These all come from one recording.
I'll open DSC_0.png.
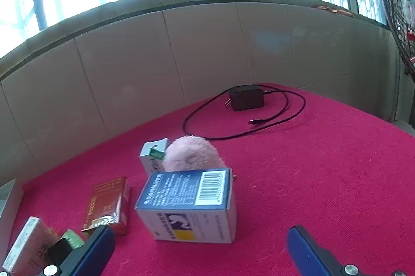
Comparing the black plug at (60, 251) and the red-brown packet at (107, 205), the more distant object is the red-brown packet.
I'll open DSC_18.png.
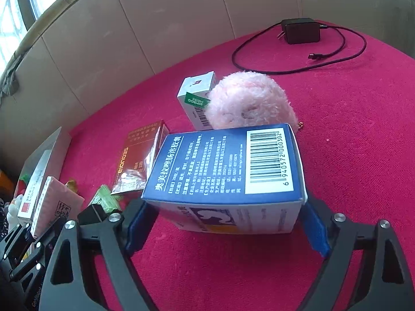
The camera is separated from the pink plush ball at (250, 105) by 10.5 cm.
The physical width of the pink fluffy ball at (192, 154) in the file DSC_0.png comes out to 3.6 cm.
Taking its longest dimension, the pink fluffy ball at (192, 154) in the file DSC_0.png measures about 5.4 cm.
